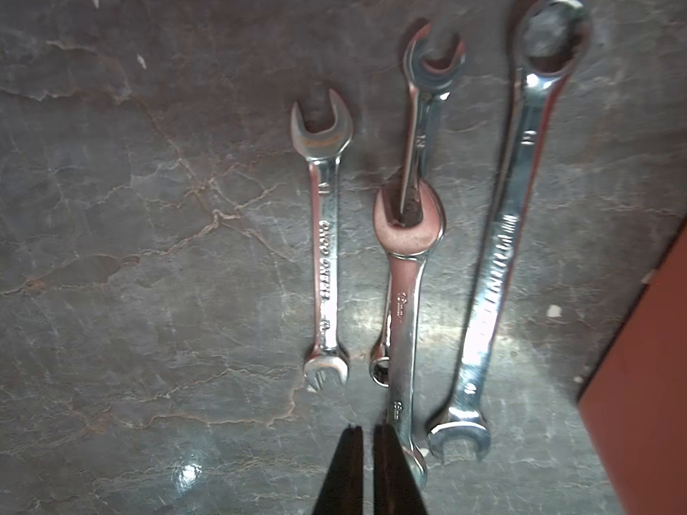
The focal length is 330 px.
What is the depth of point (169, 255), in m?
0.18
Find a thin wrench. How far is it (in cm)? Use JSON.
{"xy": [422, 115], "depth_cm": 15.1}
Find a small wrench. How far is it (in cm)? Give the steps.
Location: (324, 247)
Edges: (322, 130), (335, 384)
Span in pixels = √((335 − 322)² + (384 − 130)²) = 254 px
Actual span ≈ 13.5 cm
Distance from the camera = focal length × actual span / span in pixels = 330 × 13.5 / 254 = 17.5 cm
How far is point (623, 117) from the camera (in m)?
0.14
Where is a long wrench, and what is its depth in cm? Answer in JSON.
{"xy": [501, 247], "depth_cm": 16.6}
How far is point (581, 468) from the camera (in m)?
0.20
